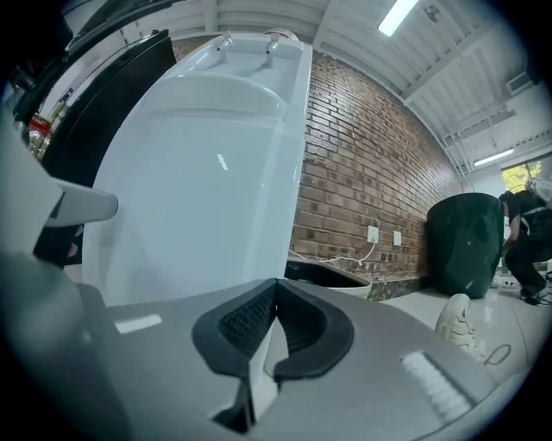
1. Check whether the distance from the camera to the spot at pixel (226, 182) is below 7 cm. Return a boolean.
False
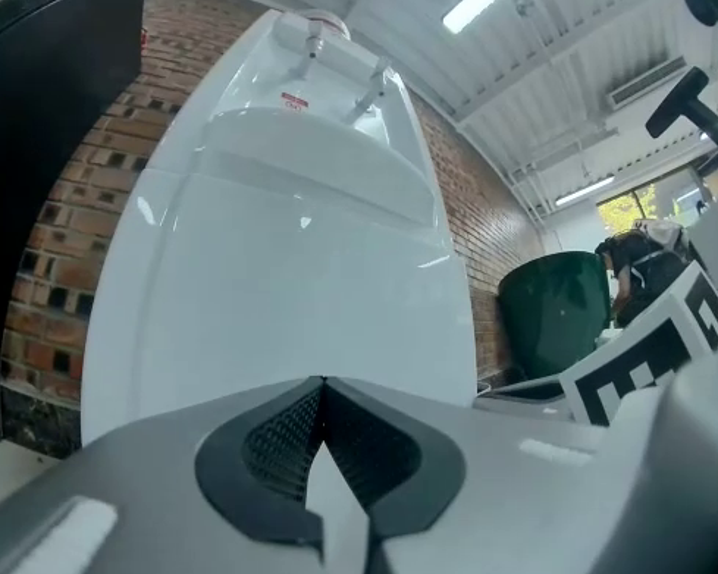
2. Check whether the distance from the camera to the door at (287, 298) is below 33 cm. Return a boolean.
True
